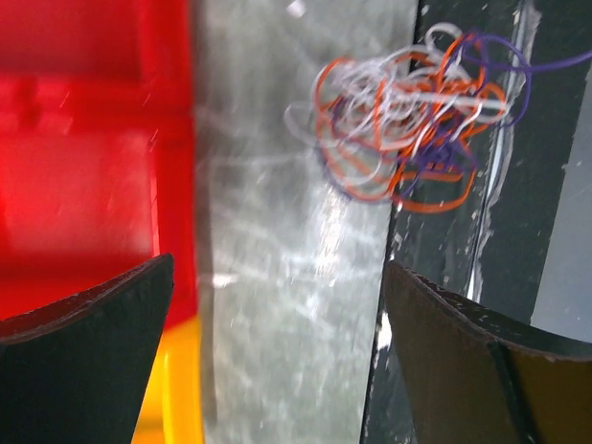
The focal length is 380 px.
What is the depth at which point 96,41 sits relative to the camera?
0.212m

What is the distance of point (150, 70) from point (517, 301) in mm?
289

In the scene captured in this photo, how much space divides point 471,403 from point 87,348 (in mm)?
86

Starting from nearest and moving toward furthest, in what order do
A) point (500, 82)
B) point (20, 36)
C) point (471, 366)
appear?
1. point (471, 366)
2. point (20, 36)
3. point (500, 82)

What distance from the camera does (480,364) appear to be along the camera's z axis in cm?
7.3

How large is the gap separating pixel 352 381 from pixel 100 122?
0.812ft

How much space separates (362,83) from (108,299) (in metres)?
0.195

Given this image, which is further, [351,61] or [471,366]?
[351,61]

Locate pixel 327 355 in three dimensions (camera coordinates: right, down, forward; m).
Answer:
(0.023, 0.101, 0.282)

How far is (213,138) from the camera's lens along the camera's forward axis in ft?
0.764

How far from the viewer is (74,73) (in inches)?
8.45

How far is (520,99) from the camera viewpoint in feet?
0.793

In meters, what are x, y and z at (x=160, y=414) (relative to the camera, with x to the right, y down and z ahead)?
(-0.102, 0.146, 0.280)

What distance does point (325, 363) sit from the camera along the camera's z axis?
0.930ft

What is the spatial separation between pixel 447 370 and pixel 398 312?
41 millimetres

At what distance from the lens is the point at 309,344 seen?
0.912 ft

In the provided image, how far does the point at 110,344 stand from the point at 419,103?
0.217 m

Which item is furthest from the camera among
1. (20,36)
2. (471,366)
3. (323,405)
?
(323,405)

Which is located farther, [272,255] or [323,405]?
[323,405]

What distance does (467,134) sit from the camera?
0.246 meters

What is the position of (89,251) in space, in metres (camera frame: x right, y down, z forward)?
(-0.135, 0.019, 0.243)

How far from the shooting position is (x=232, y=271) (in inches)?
10.12

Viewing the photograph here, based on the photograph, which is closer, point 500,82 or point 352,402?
point 500,82
